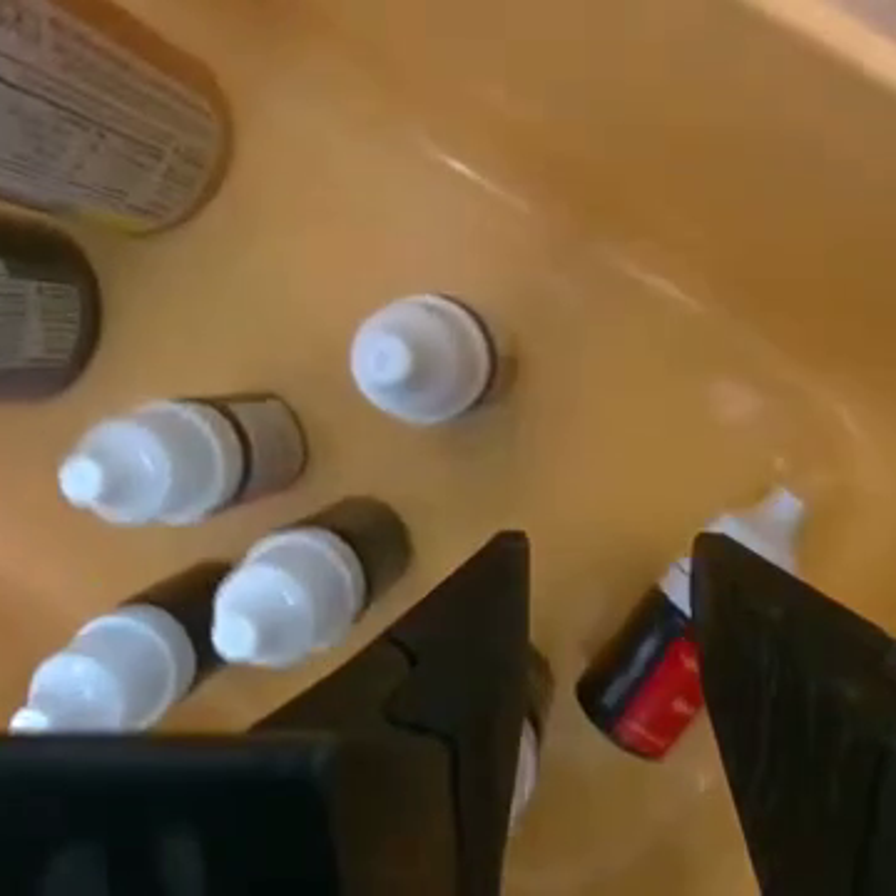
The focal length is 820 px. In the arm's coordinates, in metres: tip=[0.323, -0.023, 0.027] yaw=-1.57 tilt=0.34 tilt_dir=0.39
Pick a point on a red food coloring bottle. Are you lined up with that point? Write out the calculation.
Red food coloring bottle: pixel (650, 685)
Where the gripper would land: (628, 539)
Offset right in the image: about 0.004 m
Offset up in the image: about -0.021 m
Image right, in the arm's axes = (cos(yaw), sin(yaw)) = (cos(-1.57), sin(-1.57)) = (0.001, -1.000)
Image up, in the arm's axes = (-sin(yaw), cos(yaw)) = (1.000, 0.001)
Move = offset right * image right + offset up * image up = 0.004 * (0.001, -1.000) + (-0.021) * (1.000, 0.001) = (-0.021, -0.004) m
Goal = tip + move = (0.323, -0.023) + (-0.021, -0.004) = (0.302, -0.027) m
Distance to move = sqrt((-0.021)^2 + (-0.004)^2) = 0.021 m
Lined up (within 0.02 m)? 0.021 >= 0.02, so no
